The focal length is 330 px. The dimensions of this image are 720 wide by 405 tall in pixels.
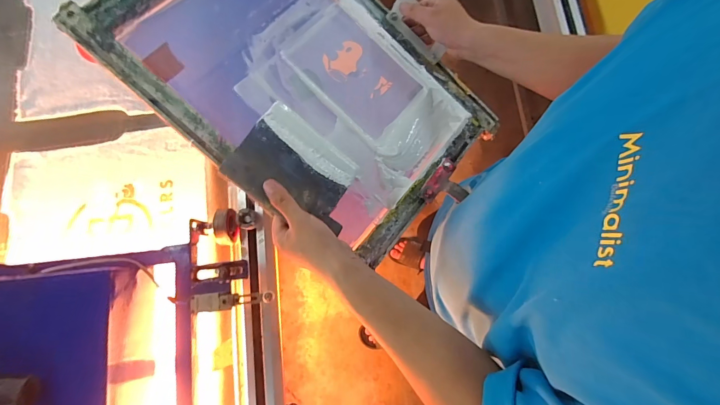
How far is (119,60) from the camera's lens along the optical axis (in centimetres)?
46.0

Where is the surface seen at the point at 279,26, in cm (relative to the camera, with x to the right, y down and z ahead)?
(-13.5, -29.5, 56.0)

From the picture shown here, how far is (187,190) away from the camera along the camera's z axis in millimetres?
705

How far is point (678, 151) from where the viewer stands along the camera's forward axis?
0.634 feet

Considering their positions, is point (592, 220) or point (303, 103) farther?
point (303, 103)

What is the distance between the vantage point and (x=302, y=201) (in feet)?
1.452

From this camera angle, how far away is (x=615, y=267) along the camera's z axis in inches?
8.08

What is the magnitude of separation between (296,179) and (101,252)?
0.497 metres

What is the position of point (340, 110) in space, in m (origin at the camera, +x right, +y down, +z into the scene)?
(-0.033, -0.155, 0.563)

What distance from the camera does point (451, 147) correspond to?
575 millimetres

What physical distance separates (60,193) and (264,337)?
53.5 cm

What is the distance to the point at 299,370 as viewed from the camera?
1.369 metres

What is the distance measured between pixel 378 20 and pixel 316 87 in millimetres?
164

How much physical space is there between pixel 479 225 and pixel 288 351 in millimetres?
1238

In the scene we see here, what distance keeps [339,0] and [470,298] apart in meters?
0.534

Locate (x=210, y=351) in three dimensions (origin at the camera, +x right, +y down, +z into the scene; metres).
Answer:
(-0.299, 0.297, 0.667)

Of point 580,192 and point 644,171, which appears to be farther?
point 580,192

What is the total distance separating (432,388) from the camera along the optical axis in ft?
1.074

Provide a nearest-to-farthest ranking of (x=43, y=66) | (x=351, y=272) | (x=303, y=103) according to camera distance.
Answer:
(x=351, y=272) < (x=303, y=103) < (x=43, y=66)

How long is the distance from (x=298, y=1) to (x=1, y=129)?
75.6 cm

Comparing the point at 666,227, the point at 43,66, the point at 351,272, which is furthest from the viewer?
the point at 43,66

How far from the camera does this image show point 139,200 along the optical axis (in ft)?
2.297

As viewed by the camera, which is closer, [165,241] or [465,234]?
[465,234]
